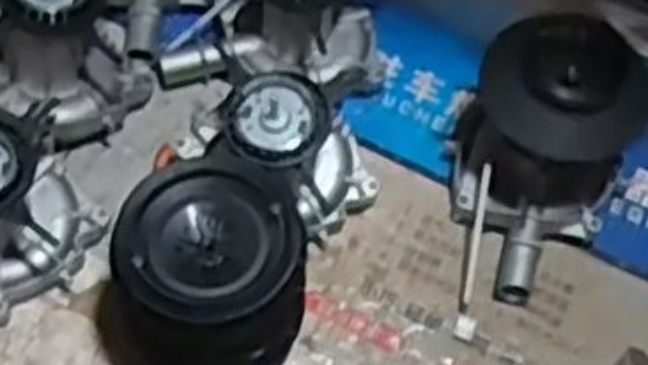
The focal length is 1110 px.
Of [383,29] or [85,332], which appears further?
[383,29]

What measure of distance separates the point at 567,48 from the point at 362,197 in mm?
172

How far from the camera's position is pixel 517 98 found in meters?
0.68

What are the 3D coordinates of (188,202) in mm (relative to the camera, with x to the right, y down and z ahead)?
(-76, 11, 627)

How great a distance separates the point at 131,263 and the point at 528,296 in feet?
0.89

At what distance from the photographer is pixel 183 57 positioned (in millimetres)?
795

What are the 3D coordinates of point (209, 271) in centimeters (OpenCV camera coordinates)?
(-6.3, 5.0, 62.0)

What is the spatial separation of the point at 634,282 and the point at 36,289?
15.71 inches

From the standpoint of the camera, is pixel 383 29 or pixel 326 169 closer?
pixel 326 169

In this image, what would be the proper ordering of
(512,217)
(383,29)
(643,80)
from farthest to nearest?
(383,29) → (512,217) → (643,80)

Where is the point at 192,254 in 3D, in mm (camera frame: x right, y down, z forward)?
(-73, 40, 621)

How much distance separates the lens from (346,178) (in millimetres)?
750

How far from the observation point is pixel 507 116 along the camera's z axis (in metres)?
0.68

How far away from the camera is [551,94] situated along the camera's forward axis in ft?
2.22

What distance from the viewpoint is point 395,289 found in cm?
73.7

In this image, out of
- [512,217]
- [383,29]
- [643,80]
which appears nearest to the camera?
[643,80]

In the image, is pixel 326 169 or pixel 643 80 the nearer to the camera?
pixel 643 80

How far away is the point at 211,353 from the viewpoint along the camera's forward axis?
63.8 cm

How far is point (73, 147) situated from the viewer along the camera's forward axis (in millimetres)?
770

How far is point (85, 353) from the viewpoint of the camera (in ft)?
2.34

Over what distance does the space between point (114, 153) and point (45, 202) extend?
7.7cm

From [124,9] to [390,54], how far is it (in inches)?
7.79
